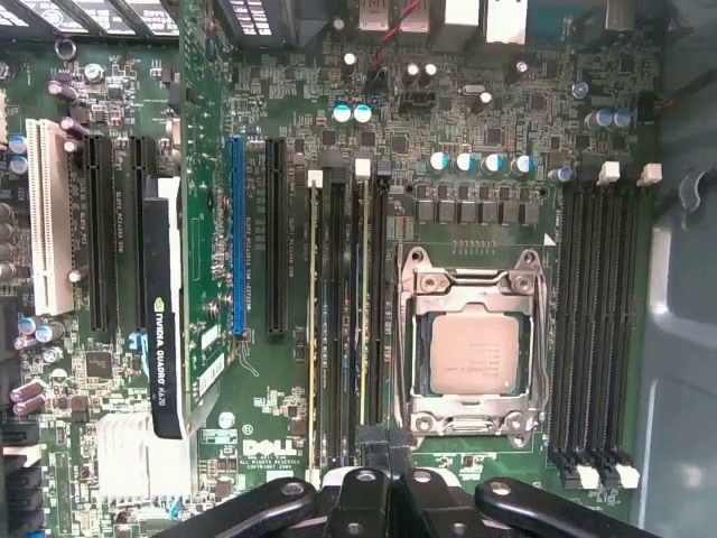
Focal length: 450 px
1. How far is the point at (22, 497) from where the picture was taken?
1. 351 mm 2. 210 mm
2.
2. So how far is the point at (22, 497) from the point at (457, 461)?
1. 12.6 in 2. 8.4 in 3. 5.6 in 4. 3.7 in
2.
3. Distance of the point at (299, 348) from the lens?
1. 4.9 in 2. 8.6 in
2.
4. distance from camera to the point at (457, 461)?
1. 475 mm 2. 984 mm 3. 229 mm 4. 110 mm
3.
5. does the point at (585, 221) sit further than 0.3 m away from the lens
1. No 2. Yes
1.
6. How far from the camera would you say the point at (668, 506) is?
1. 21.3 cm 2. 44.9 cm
1.
